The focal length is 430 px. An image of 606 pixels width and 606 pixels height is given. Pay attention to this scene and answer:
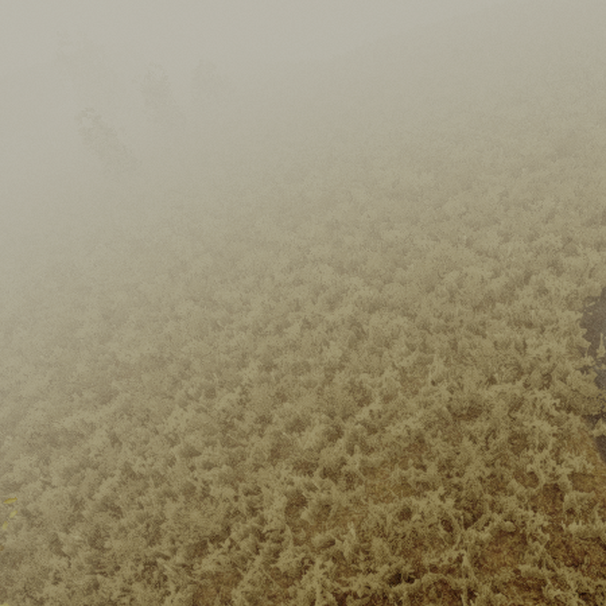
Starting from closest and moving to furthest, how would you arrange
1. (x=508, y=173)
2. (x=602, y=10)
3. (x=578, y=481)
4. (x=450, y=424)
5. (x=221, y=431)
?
1. (x=578, y=481)
2. (x=450, y=424)
3. (x=221, y=431)
4. (x=508, y=173)
5. (x=602, y=10)

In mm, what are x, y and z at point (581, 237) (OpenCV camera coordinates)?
(6037, -1415, 8813)

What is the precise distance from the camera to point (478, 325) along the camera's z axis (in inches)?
312

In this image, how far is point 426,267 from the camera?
9.11 m

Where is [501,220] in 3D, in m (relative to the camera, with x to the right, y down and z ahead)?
(5.05, -2.09, 10.52)

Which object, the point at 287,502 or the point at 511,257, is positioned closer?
the point at 287,502

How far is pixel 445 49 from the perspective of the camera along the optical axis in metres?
26.4

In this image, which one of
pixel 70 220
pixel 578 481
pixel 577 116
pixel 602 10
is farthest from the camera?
pixel 602 10

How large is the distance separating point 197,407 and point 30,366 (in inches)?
220

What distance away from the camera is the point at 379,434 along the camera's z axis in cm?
696

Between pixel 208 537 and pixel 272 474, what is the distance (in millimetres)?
1255

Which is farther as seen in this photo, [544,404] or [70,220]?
[70,220]

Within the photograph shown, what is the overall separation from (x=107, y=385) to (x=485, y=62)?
2387 cm

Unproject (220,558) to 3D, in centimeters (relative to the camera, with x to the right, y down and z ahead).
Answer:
(-108, 341, 574)

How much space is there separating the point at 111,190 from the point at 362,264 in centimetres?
1610

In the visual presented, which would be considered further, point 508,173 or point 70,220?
point 70,220

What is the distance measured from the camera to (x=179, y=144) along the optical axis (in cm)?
2462

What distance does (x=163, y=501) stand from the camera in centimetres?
719

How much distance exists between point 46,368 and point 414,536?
9.93 m
